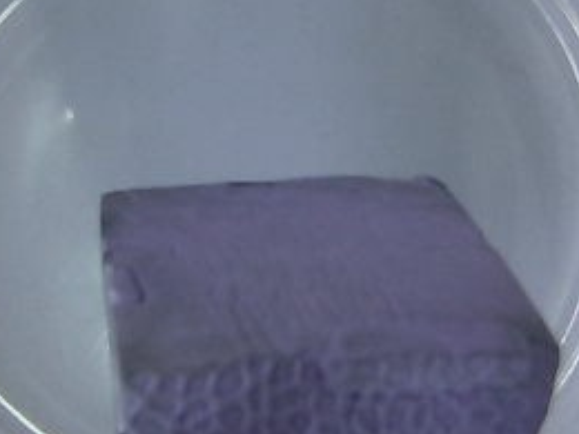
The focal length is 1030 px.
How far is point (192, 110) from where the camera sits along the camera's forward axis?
211 millimetres

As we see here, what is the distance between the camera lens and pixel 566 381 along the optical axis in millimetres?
237

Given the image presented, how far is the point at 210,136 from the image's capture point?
21.3 cm

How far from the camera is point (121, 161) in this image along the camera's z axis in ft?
0.70

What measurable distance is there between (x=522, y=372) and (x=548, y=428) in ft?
0.39

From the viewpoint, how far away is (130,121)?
0.688ft

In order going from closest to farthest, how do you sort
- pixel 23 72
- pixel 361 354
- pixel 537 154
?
pixel 361 354 < pixel 23 72 < pixel 537 154

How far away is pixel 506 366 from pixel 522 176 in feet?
0.33

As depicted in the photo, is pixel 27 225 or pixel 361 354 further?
pixel 27 225

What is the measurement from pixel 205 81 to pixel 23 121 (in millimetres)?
38

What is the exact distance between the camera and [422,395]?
0.13 m

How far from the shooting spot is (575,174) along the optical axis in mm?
223

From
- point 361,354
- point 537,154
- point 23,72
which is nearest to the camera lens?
point 361,354

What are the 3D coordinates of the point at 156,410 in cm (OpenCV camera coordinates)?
(-1.6, 2.3, 12.4)

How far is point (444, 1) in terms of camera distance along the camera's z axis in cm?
20.7

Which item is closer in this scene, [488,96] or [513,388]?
[513,388]

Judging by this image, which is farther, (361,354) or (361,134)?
(361,134)

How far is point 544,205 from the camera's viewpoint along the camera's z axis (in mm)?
227

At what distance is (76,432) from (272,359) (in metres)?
0.12

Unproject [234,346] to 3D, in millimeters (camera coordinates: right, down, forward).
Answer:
(-7, 15, 126)

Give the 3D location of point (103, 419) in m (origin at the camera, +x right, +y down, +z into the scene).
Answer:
(-0.042, 0.045, 0.235)

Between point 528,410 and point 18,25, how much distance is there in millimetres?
122
